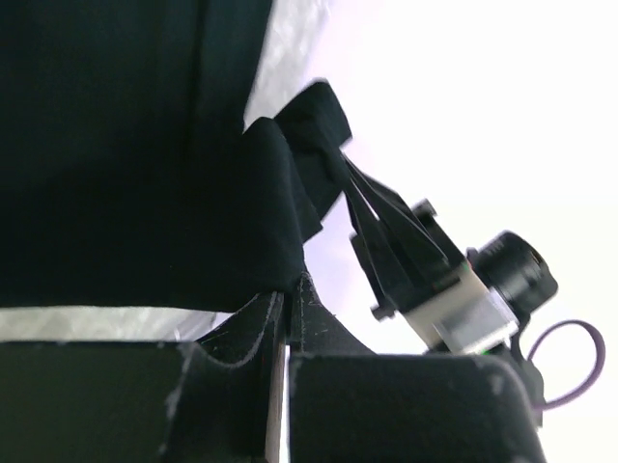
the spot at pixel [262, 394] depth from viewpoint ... 61mm
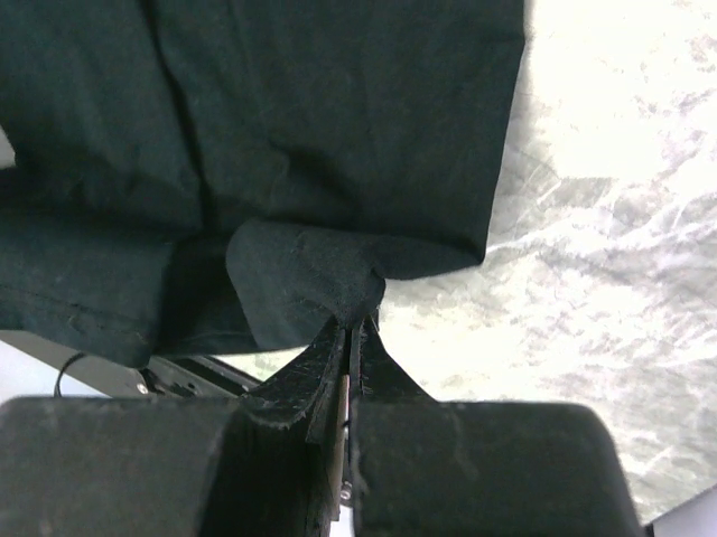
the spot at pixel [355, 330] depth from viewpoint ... 123mm
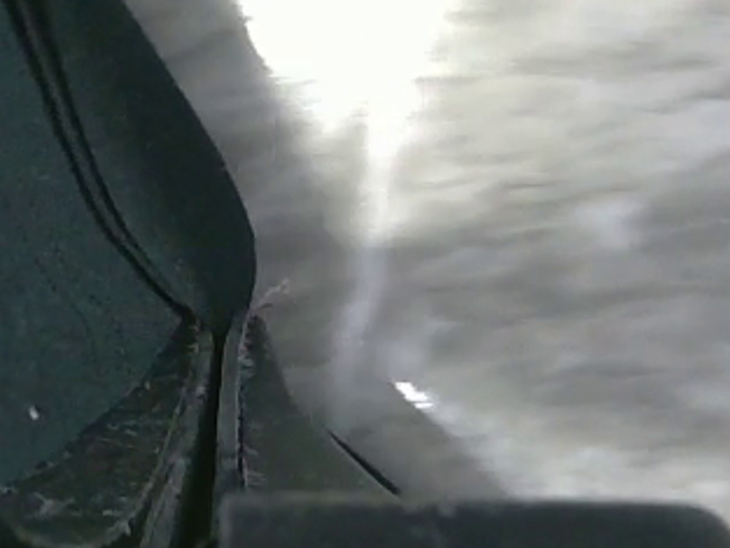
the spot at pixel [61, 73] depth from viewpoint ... 151mm
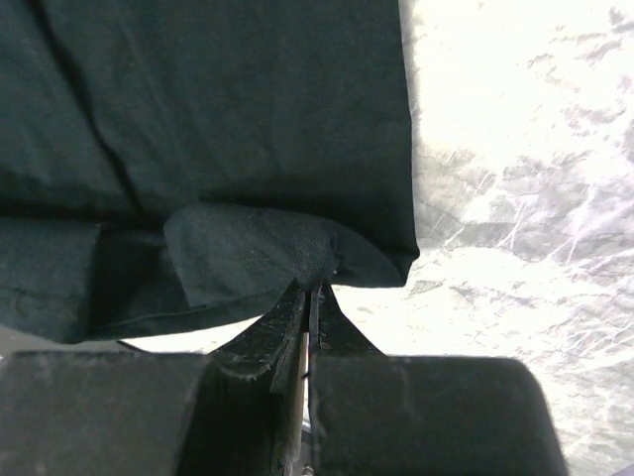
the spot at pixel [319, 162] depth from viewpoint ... 168mm
